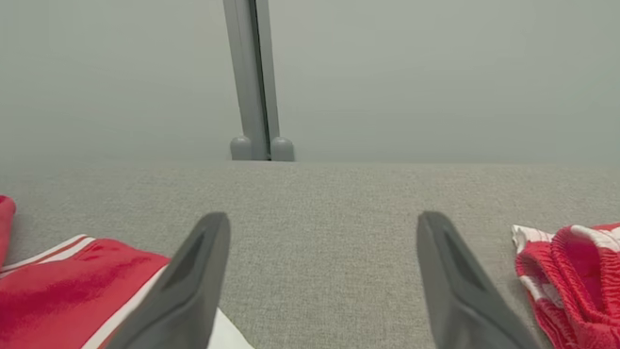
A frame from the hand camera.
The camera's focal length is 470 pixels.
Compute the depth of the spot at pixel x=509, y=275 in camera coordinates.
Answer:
About 31.5 cm
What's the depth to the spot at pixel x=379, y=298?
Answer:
About 29.9 cm
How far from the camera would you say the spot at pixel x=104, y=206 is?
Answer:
About 40.7 cm
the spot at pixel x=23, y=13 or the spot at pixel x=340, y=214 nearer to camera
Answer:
The spot at pixel x=340, y=214
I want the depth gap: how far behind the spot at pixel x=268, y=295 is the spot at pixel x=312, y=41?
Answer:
About 41.7 cm
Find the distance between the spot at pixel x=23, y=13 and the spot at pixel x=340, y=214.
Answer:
About 68.4 cm
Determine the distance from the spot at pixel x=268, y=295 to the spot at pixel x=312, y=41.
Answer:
About 50.8 cm
